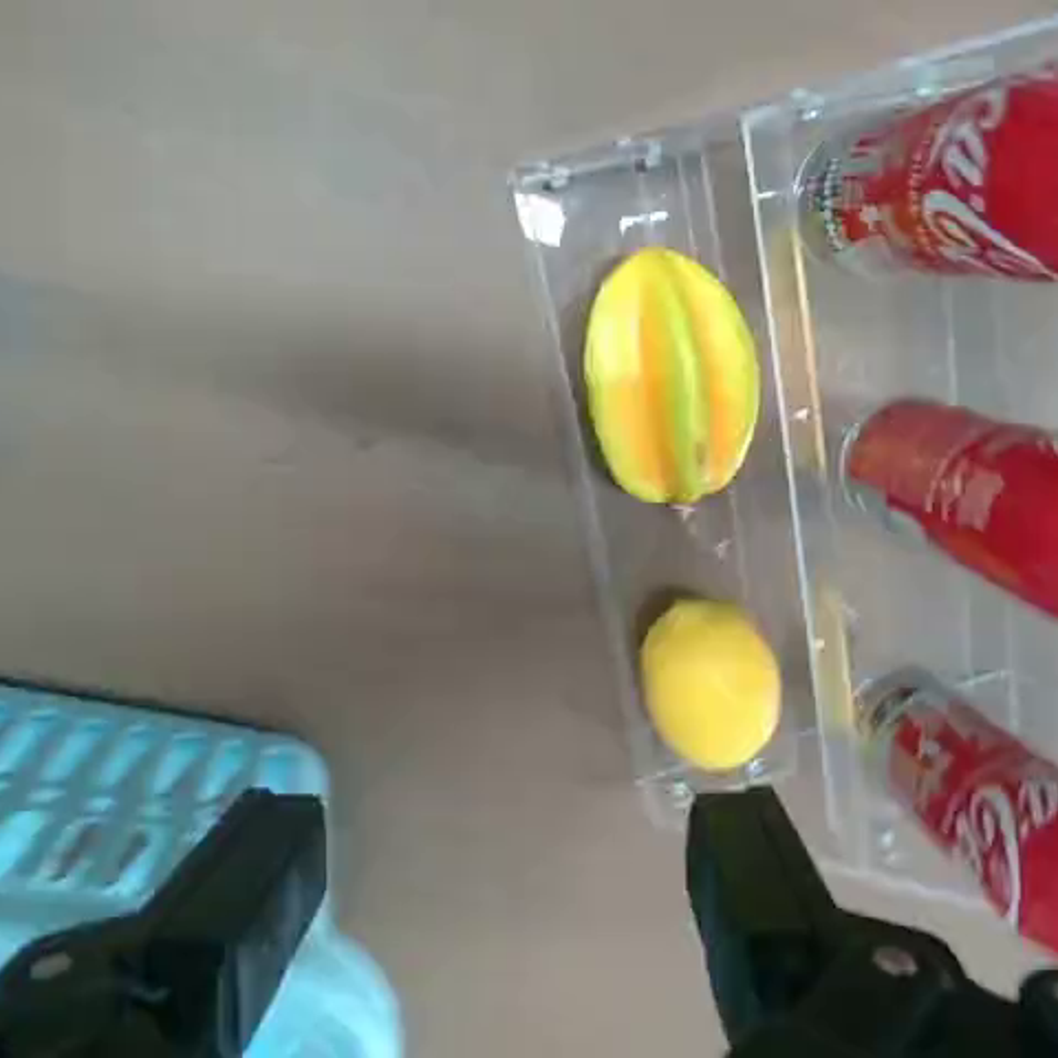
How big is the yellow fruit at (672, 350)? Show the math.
True span ≈ 10.1 cm
Opposite edges: (672, 250), (672, 501)
Span in the image = 501 - 250 = 251 px
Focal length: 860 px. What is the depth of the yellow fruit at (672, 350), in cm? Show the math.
Depth = focal length × true span / span in the image = 860 × 10.1 / 251 = 34.6 cm
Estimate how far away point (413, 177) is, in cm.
34.6
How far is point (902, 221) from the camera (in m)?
0.241
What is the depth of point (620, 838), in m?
0.461
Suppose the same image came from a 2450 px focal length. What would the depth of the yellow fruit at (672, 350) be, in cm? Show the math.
Depth = focal length × true span / span in the image = 2450 × 10.1 / 251 = 98.6 cm
